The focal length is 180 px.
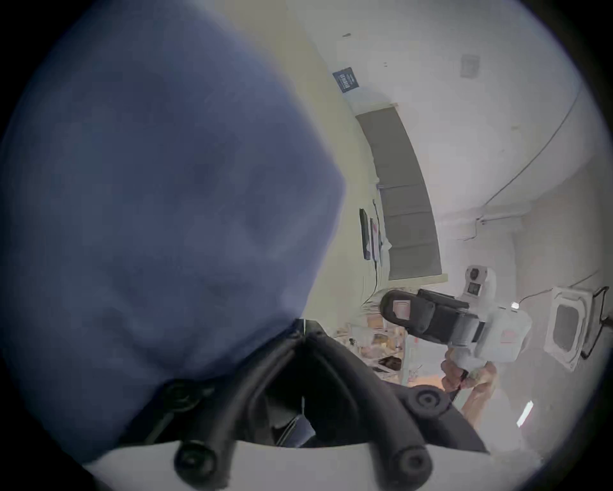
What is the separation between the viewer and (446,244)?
2.95 meters

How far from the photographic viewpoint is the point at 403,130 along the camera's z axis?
0.87m

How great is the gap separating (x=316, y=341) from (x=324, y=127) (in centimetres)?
37.6

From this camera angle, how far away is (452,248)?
288.6cm

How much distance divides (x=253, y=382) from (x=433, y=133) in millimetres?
1971

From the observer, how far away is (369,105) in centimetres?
99.4

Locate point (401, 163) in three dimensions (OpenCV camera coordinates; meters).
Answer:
(0.535, -0.467, 0.868)

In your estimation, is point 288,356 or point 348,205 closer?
point 288,356

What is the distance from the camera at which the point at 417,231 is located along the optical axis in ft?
2.65

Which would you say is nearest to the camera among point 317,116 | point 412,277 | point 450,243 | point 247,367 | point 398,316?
point 247,367

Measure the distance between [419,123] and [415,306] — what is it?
169.0 centimetres

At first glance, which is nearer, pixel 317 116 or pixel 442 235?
pixel 317 116

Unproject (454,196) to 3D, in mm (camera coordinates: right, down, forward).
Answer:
(2472, -845, 2309)

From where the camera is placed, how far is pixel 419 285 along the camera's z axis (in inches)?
30.63

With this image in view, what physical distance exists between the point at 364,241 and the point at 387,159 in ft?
2.28

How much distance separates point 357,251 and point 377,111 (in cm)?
113.5

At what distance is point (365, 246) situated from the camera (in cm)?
51.9

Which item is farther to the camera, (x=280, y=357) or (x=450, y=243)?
(x=450, y=243)

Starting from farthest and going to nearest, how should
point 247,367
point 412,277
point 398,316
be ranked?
1. point 412,277
2. point 398,316
3. point 247,367

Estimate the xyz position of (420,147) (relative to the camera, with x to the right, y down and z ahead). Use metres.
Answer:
(1.150, -0.993, 1.415)

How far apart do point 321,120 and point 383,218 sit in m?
0.68

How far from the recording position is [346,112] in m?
0.62

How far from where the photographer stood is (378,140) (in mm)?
936
